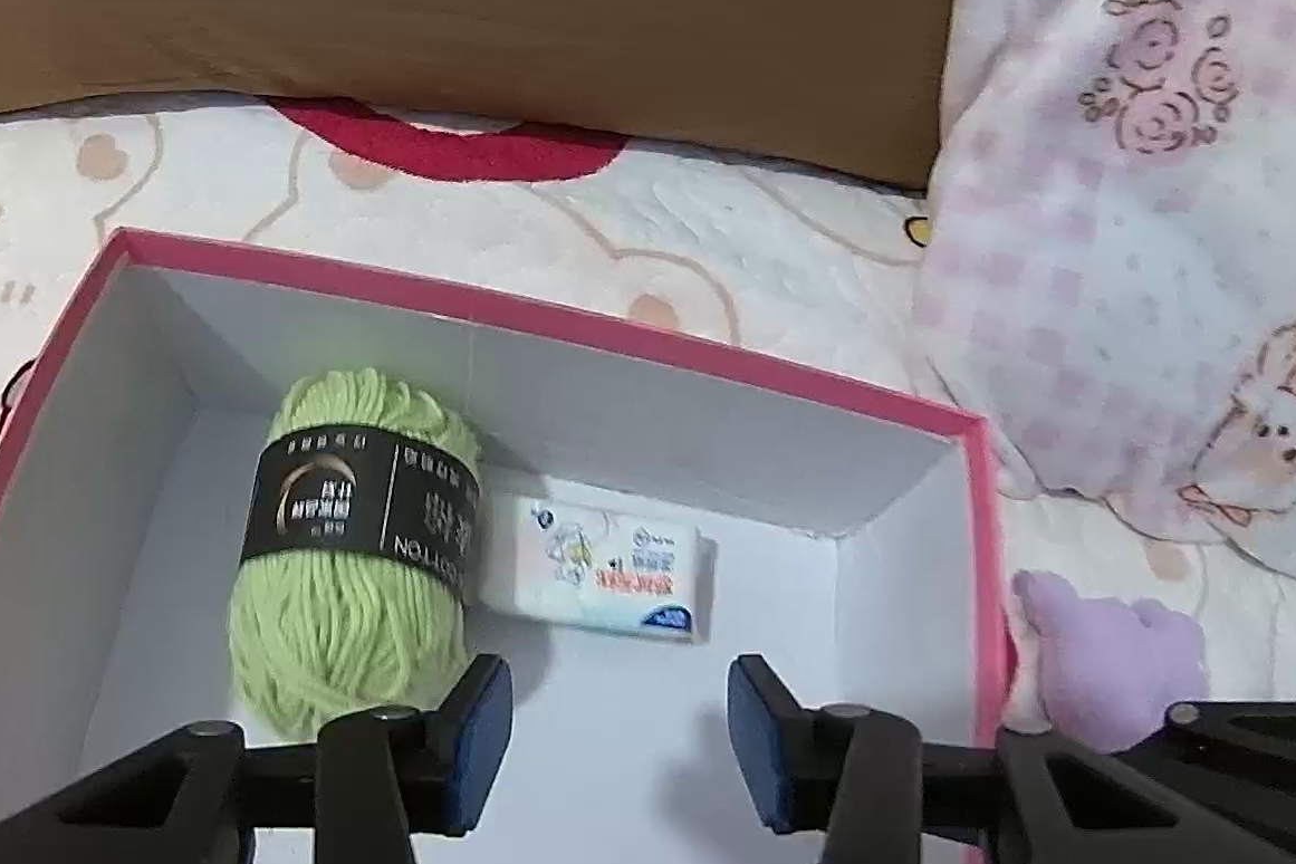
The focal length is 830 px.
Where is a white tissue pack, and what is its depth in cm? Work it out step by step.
Position in the image: (614, 574)
Endpoints: (581, 629), (605, 510)
Size in the image = √((605 − 581)² + (629 − 510)²) = 121 px
Actual size ≈ 4.4 cm
Depth = focal length × actual size ÷ size in the image = 830 × 4.4 ÷ 121 = 30.2 cm
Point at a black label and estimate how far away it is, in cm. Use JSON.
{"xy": [351, 499], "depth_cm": 23.3}
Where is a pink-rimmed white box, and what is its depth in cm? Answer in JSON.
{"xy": [45, 418], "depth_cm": 20.1}
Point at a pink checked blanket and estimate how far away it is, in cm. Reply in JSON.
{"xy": [1217, 183], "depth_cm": 27.0}
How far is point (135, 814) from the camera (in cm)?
7.4
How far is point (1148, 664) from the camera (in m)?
0.31
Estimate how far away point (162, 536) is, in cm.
28.6
